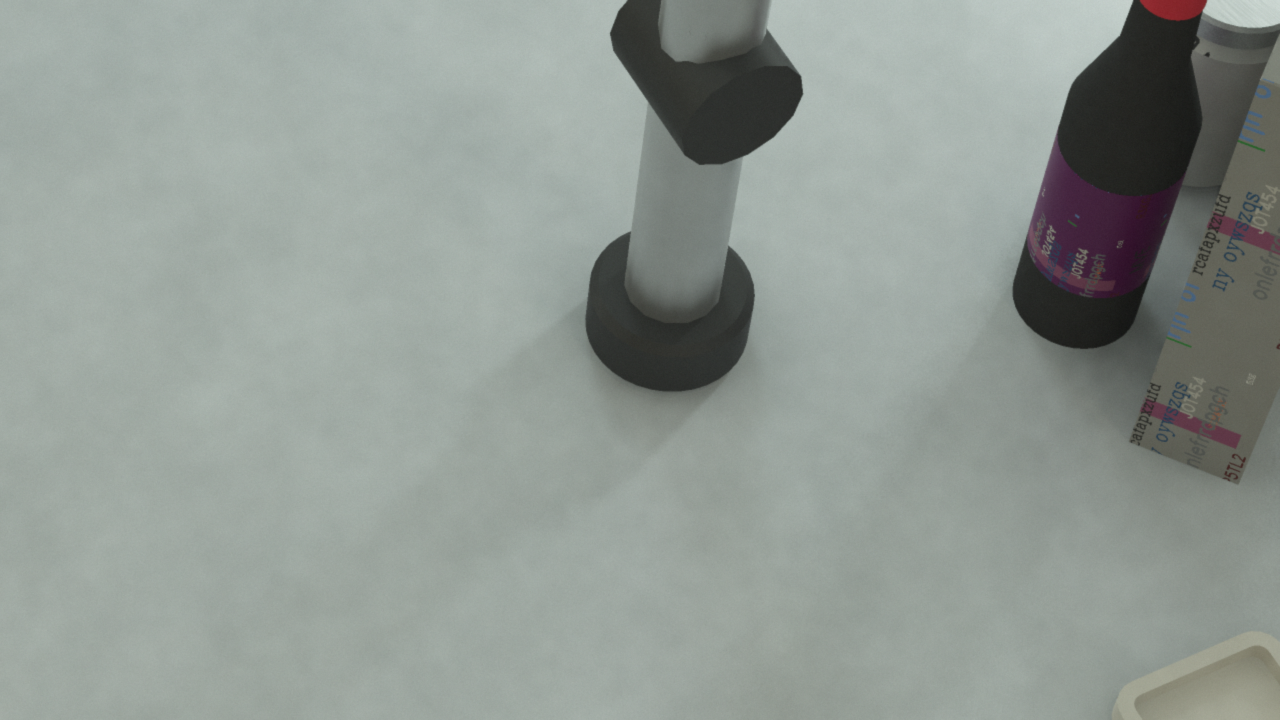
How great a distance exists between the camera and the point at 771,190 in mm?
1560

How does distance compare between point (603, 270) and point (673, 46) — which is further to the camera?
point (603, 270)

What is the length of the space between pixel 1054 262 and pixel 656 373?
189 millimetres

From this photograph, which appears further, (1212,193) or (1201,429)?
(1212,193)

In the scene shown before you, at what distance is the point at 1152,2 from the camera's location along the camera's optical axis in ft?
4.439

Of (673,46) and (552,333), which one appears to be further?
(552,333)

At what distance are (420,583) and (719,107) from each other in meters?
0.255

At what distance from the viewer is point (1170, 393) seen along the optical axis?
1.452 metres

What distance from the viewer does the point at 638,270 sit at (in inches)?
57.04

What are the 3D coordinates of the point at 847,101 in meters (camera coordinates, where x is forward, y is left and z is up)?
(1.597, -0.102, 0.127)

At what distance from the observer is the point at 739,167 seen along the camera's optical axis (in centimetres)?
139.4

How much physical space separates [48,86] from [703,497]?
0.383 meters

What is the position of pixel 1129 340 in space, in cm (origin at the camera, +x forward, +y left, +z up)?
(152.5, -23.0, 0.9)

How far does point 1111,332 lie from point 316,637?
0.400 metres

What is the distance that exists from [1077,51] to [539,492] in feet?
1.262

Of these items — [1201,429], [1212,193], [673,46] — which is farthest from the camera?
[1212,193]

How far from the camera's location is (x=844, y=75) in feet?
5.272

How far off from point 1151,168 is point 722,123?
20.4 centimetres

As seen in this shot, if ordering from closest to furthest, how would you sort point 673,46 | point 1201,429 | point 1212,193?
point 673,46
point 1201,429
point 1212,193

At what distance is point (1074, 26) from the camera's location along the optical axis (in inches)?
64.51

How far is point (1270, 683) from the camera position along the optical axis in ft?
4.653

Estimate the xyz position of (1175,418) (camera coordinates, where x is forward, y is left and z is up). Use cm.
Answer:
(146.4, -24.1, -2.6)

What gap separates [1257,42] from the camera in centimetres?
149.5
